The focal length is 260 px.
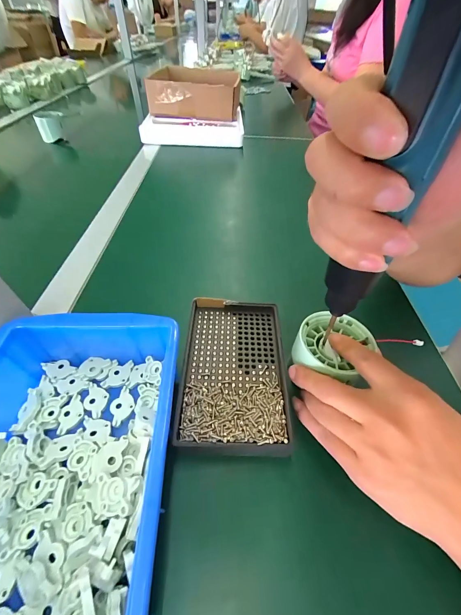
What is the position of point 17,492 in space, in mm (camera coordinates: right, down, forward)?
(-140, 121, 176)

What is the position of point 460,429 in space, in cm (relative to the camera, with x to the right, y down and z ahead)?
(13.6, 7.2, 15.5)

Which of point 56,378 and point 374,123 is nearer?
point 374,123

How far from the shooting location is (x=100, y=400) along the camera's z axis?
0.22 metres

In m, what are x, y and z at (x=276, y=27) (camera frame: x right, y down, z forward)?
(0.289, -1.778, 1.597)

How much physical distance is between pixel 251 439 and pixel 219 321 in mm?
117

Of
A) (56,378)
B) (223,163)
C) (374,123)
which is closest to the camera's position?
(374,123)

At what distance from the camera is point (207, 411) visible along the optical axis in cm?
20.8

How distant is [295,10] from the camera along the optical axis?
5.085 feet

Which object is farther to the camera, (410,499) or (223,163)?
(223,163)

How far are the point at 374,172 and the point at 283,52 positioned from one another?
1019mm

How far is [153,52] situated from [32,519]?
2610 millimetres

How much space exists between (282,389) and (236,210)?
583 millimetres

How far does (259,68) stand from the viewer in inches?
46.01

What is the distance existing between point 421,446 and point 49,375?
0.923ft

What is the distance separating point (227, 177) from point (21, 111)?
0.69 metres

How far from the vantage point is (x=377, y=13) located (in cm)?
68.5

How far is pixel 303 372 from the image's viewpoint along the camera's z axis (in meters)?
0.21

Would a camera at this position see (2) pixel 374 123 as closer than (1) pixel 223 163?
Yes

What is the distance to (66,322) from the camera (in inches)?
8.24

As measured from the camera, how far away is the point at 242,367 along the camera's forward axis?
242 millimetres

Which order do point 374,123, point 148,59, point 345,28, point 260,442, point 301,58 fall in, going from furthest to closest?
point 148,59
point 301,58
point 345,28
point 260,442
point 374,123

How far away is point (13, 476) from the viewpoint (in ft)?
0.59
